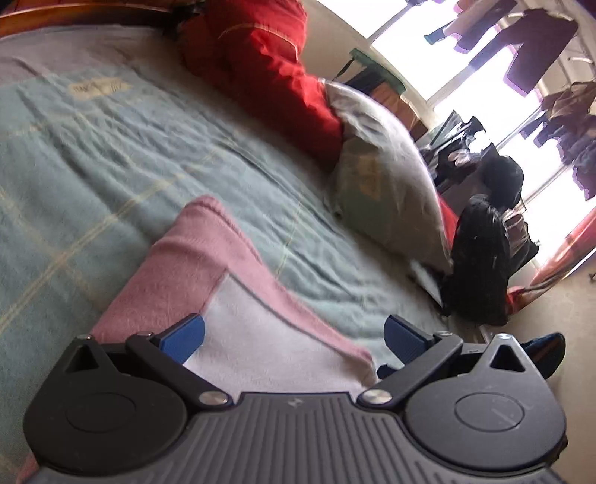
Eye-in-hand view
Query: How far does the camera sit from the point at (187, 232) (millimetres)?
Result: 194
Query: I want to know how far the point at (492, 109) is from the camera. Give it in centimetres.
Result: 191.4
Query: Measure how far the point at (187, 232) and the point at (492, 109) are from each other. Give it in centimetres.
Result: 294.2
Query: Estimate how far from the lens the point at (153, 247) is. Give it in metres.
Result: 0.178
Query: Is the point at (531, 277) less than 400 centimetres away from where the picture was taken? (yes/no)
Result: yes
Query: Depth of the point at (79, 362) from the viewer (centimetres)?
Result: 6.8
